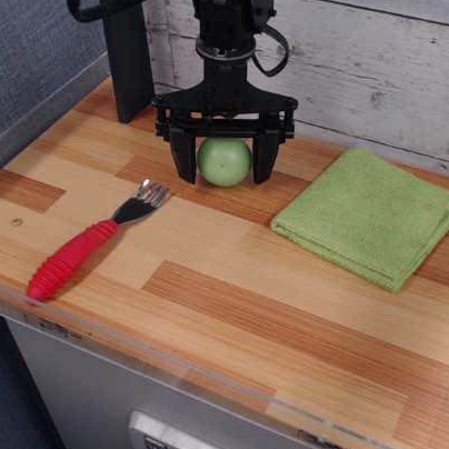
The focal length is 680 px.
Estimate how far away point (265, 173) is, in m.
0.507
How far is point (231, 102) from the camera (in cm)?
46.5
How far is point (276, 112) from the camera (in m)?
0.489
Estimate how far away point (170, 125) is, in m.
0.479
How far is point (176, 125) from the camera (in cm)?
47.9
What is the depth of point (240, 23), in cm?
42.1
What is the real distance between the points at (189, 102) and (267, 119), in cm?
5.6
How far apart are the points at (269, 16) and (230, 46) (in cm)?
3.7
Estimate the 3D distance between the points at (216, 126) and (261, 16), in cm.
8.9
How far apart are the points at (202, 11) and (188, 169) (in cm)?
12.2
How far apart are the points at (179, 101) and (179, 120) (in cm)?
1.4
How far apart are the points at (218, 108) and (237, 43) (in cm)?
5.2
